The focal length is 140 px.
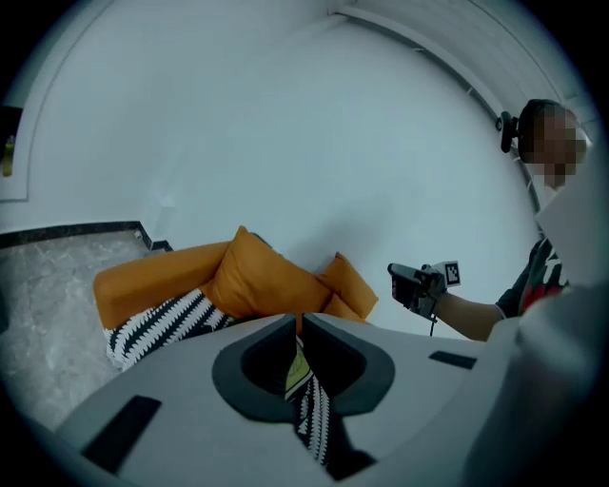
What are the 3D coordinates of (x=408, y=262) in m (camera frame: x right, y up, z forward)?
(0.605, -0.116, 0.722)

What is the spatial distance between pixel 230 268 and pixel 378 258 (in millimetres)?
735

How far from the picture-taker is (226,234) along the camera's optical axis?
30.30 inches

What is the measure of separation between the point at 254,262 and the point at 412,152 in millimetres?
1021

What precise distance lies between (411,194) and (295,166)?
65.5 cm

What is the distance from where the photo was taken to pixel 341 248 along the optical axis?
2.459 ft

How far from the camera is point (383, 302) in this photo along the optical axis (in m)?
0.765

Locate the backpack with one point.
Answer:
(297,366)

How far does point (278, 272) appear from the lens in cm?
59.2

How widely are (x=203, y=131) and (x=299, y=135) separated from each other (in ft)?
2.036

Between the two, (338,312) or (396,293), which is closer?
(396,293)

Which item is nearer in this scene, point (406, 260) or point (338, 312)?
point (338, 312)

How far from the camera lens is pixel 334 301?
620 millimetres

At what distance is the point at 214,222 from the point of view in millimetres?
759

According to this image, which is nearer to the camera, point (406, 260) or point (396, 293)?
point (396, 293)

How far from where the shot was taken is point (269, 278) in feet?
1.930

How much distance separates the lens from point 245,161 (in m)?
0.705

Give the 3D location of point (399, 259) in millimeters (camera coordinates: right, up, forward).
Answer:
(537, -92, 724)
